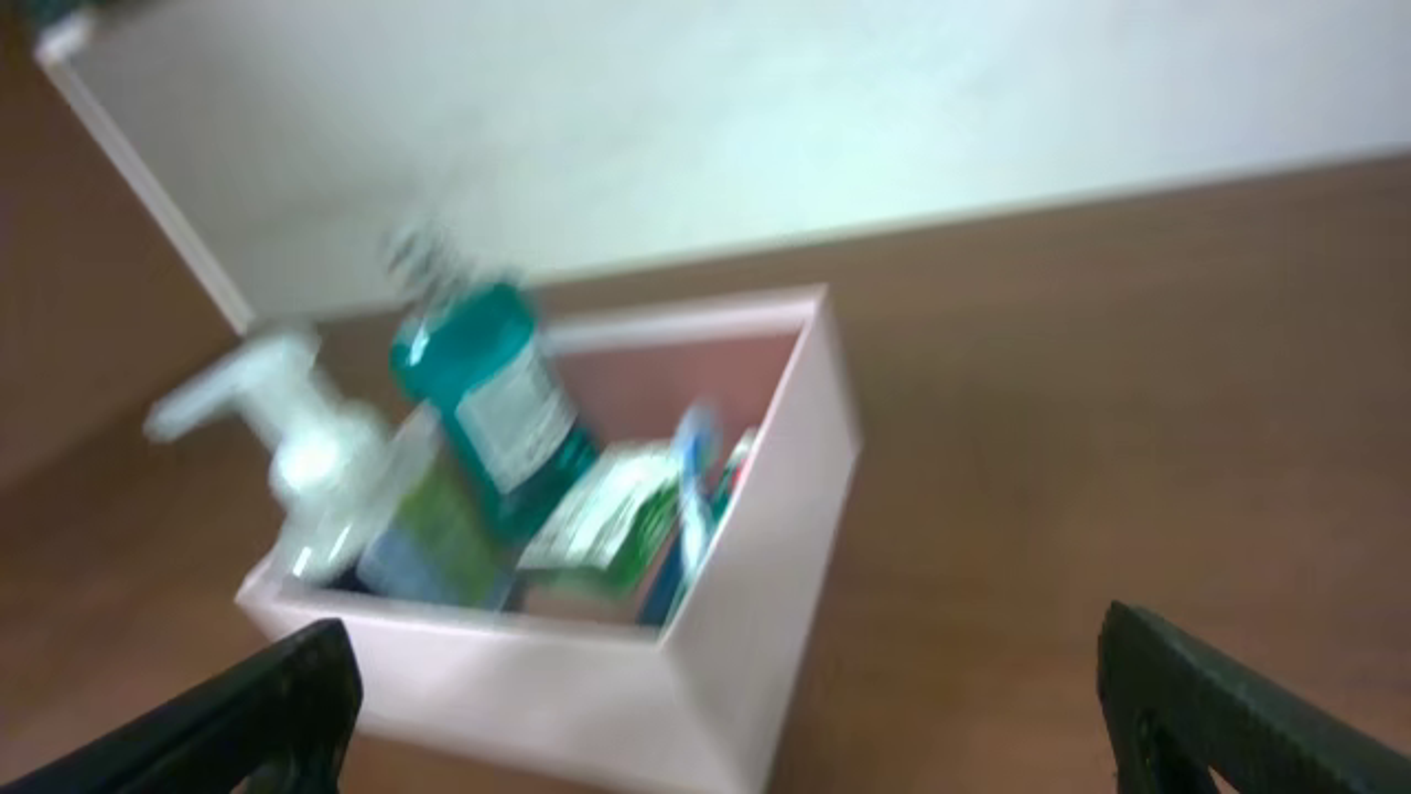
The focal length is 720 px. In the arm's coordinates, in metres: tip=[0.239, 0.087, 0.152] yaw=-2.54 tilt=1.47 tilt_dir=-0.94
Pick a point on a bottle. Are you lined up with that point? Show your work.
Bottle: pixel (468, 356)
Spot straight below the gripper: below the image
Gap right in the image: about -0.131 m
Gap up in the image: about 0.239 m
Image right, in the arm's axes = (cos(yaw), sin(yaw)) = (cos(-2.54), sin(-2.54)) = (-0.824, -0.566)
Image up, in the arm's axes = (-sin(yaw), cos(yaw)) = (0.566, -0.824)
Move = gap right * image right + gap up * image up = -0.131 * (-0.824, -0.566) + 0.239 * (0.566, -0.824) = (0.243, -0.123) m
New position = tip + move = (0.239, 0.087) + (0.243, -0.123) = (0.482, -0.036) m
Distance to move = sqrt(0.243^2 + (-0.123)^2) = 0.272 m
Lined up (within 0.02 m)? 0.272 >= 0.02, so no
